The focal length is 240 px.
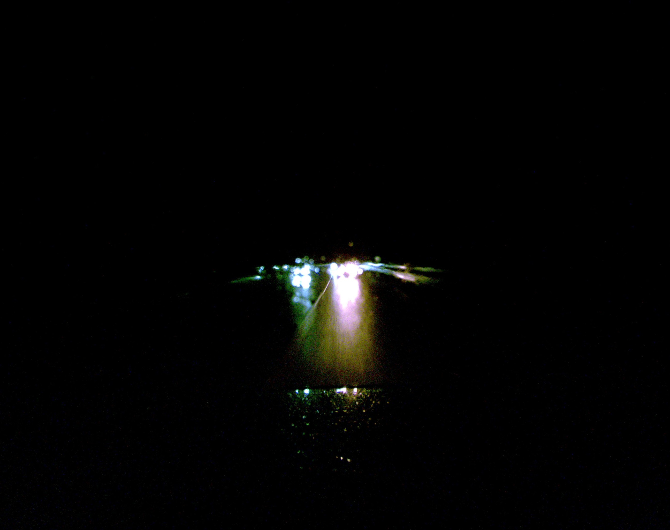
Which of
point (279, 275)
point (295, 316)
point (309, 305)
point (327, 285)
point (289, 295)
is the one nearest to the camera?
point (295, 316)

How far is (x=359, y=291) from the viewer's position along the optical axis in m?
14.0

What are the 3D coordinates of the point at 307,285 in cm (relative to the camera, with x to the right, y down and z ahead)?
(-228, 142, 1898)

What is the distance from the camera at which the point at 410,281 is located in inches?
514

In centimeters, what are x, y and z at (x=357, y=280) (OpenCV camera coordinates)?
(197, 116, 2181)

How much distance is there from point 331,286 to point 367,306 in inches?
303

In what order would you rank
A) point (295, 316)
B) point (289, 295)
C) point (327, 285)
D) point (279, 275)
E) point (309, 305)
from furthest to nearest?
point (279, 275) > point (327, 285) > point (289, 295) > point (309, 305) > point (295, 316)

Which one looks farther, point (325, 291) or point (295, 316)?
point (325, 291)

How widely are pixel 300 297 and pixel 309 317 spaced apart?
4.68 m

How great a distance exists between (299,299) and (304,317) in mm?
4194

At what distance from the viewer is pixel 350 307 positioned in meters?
9.15

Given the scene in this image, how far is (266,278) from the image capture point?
110 feet

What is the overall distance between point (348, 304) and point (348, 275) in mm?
17838

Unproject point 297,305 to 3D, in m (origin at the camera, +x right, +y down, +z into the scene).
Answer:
(-1.67, 1.60, 9.99)

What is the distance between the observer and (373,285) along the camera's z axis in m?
16.7

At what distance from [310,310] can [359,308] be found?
181cm

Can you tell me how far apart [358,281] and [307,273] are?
18.6 meters

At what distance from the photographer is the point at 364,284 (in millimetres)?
17641

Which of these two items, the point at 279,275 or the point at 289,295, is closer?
the point at 289,295

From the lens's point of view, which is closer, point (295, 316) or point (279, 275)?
point (295, 316)

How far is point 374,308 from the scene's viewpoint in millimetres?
8570

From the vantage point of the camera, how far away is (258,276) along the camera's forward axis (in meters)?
30.2

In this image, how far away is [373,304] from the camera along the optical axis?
950 cm
